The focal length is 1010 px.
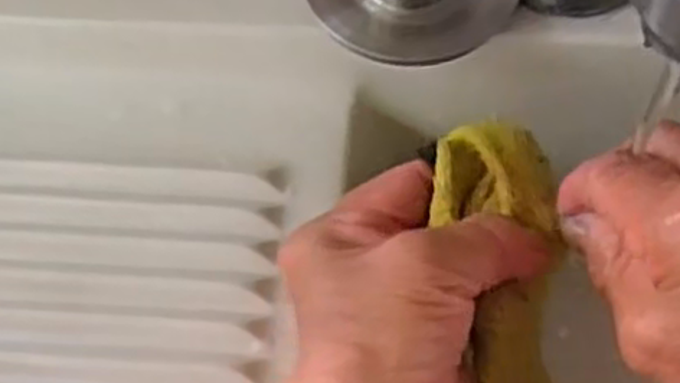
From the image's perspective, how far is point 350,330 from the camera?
0.29m

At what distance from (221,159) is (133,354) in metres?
0.09

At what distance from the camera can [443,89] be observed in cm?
41.9

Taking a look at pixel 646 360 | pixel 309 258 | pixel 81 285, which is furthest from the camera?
pixel 81 285

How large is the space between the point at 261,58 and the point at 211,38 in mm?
25

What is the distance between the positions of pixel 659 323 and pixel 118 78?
0.25 metres

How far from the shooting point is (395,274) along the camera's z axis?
292 millimetres

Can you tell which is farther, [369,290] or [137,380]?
[137,380]

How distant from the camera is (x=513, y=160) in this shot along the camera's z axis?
34.2 cm

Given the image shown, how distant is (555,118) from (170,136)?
0.524 ft

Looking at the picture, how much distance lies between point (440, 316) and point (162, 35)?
0.681ft

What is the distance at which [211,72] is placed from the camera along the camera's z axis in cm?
42.5

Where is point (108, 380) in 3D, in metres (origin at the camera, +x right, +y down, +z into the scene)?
(-0.079, 0.065, 0.342)

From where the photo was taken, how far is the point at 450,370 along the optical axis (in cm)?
29.1

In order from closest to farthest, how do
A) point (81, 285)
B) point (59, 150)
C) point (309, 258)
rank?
point (309, 258)
point (81, 285)
point (59, 150)

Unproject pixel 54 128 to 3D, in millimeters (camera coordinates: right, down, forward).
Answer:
(-117, -26, 412)

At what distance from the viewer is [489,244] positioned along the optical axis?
0.992 ft

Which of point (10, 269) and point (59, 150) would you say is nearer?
point (10, 269)

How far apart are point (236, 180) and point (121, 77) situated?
75mm

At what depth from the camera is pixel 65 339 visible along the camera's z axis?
35.1 centimetres

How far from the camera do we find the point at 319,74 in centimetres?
42.1

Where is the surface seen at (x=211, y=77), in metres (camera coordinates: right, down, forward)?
(-0.054, -0.048, 0.425)

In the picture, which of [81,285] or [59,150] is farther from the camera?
[59,150]
